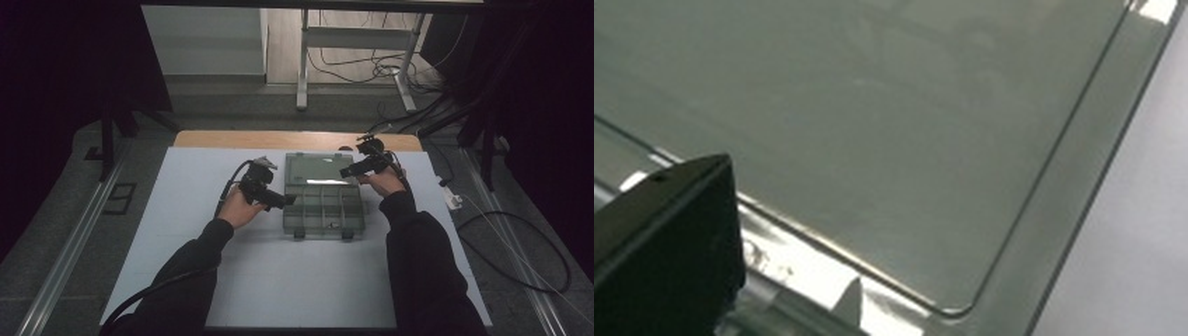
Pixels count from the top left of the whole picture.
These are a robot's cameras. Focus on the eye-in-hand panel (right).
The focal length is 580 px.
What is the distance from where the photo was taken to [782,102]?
17.4 centimetres

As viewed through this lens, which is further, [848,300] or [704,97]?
[704,97]

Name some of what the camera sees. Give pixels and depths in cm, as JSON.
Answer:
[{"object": "lid", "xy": [805, 78], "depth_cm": 17.4}]

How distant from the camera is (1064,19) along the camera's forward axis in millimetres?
162

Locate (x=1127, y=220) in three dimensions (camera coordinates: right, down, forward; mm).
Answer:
(62, 14, 146)

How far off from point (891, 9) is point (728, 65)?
5.2cm

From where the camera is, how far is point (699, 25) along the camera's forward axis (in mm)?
186

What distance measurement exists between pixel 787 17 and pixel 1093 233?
11.1 centimetres

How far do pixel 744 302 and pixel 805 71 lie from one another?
6.7 centimetres

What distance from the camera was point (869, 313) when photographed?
0.502 ft

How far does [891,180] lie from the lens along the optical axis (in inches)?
6.37

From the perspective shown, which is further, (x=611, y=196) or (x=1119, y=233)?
(x=611, y=196)

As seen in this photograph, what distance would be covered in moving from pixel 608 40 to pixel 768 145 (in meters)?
0.065

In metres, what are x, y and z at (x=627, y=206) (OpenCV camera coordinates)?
(-0.033, 0.005, 0.079)

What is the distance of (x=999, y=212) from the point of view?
0.153 meters

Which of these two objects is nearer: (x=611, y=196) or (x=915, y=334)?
(x=915, y=334)

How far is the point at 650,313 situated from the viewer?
7.2 centimetres

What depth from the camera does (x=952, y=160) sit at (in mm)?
160
